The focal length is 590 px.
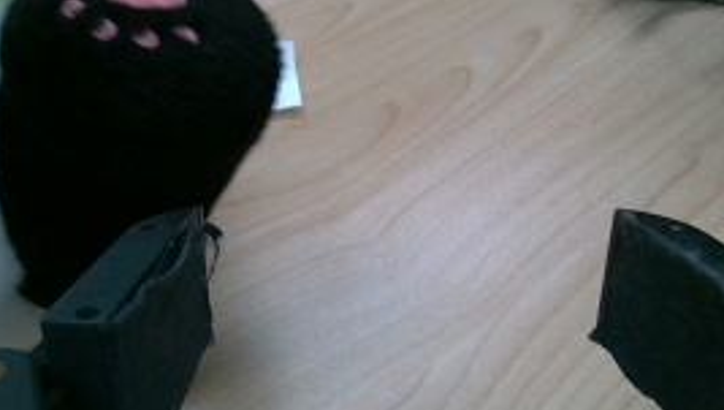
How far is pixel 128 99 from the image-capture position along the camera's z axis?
93 mm

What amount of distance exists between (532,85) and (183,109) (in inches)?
8.13

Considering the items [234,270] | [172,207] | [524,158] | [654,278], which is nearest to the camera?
[654,278]

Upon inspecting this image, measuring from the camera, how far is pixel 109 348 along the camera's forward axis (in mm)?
65

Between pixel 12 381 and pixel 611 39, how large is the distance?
0.982 ft

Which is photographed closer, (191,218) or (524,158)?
(191,218)

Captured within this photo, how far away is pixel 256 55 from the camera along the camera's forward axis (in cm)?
10.2

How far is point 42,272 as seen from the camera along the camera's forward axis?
0.124 m

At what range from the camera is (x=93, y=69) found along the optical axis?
0.303ft

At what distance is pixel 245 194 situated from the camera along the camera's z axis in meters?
0.219

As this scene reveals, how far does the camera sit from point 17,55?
0.312 feet

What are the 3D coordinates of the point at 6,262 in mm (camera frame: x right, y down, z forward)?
(-73, 12, 119)

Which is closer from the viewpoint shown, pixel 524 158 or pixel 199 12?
pixel 199 12

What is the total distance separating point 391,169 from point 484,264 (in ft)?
0.170

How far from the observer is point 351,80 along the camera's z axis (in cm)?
25.8

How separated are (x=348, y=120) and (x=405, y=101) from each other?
0.028 m

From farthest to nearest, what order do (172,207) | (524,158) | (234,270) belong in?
(524,158), (234,270), (172,207)

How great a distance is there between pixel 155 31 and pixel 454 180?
6.16 inches

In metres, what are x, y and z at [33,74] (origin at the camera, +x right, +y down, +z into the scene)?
(-0.053, -0.021, 0.095)

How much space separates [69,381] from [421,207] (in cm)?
16.9

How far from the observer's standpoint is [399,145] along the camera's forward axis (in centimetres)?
24.1

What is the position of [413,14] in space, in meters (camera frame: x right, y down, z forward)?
(0.024, -0.091, 0.288)
